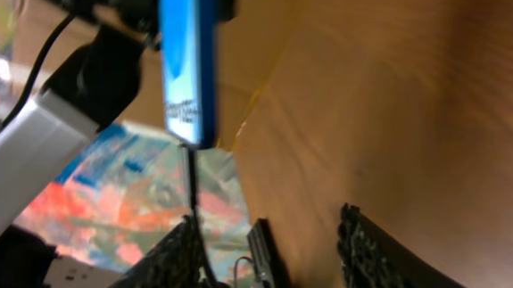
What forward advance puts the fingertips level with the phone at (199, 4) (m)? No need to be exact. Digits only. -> 0.03
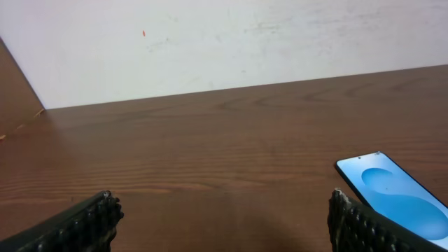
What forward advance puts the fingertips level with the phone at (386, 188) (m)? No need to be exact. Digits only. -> 0.14
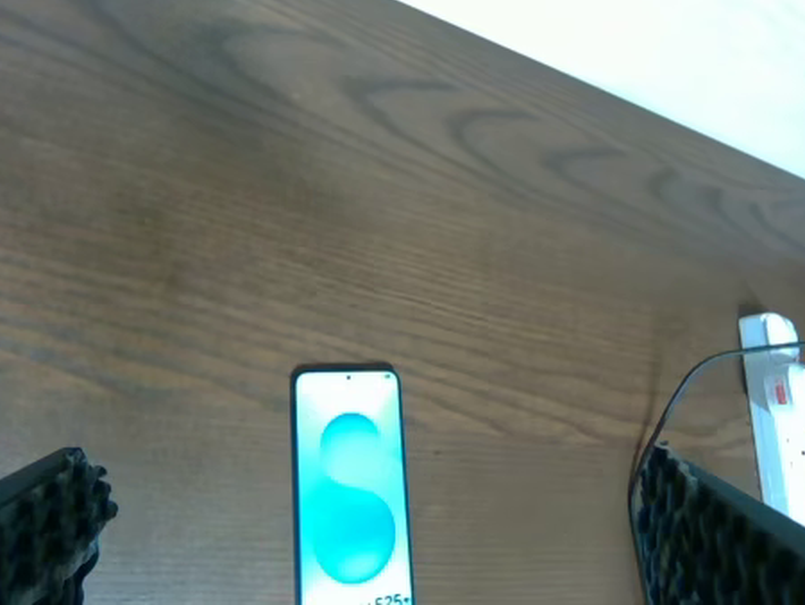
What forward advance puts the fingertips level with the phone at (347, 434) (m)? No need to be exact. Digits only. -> 0.22
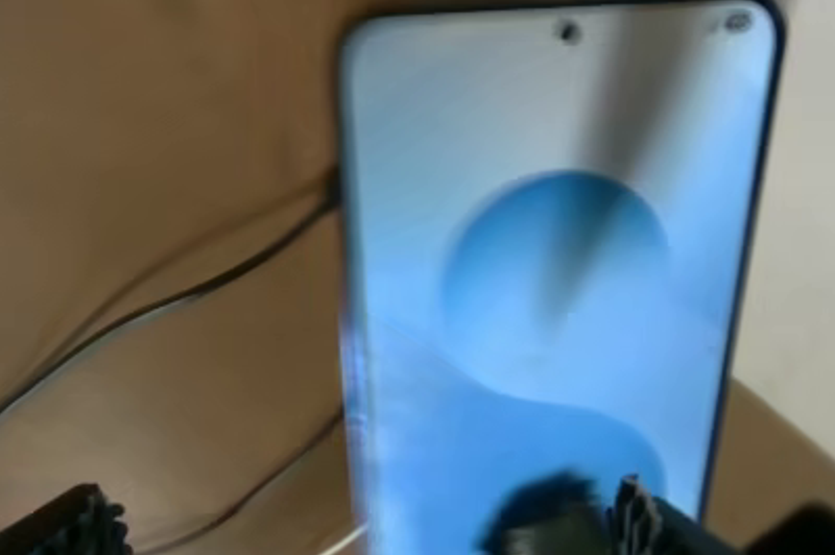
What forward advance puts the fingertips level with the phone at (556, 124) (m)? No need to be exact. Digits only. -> 0.04
